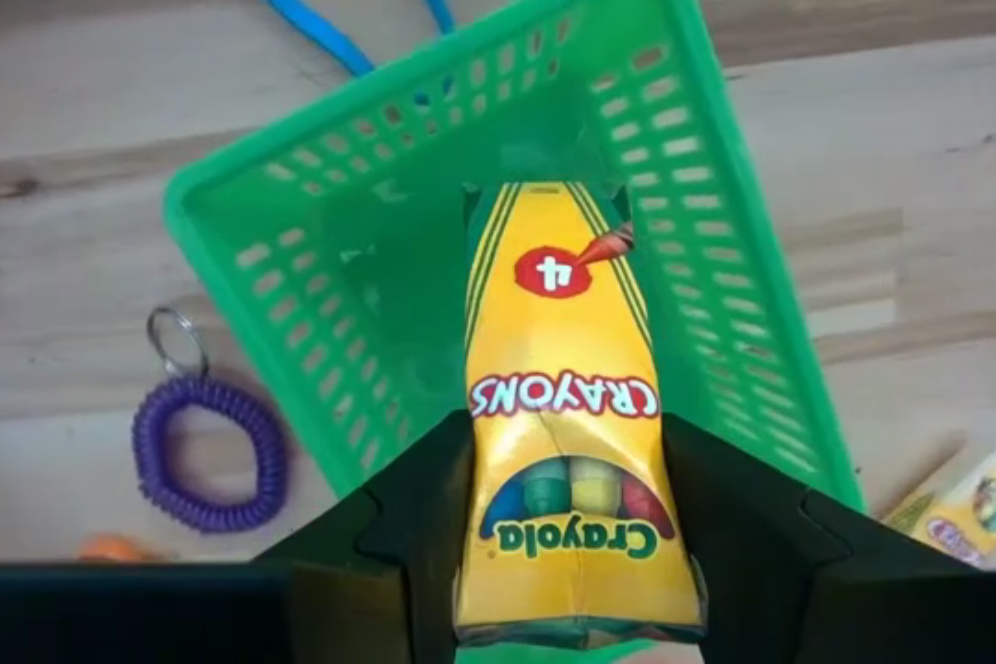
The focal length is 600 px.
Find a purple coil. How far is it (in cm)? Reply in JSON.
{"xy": [190, 390], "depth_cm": 18.6}
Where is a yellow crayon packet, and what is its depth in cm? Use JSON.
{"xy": [976, 498], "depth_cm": 20.4}
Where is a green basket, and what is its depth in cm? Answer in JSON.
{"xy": [570, 91], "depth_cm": 16.9}
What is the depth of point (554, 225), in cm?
11.7
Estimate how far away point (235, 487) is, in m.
0.20
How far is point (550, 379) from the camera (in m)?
0.10
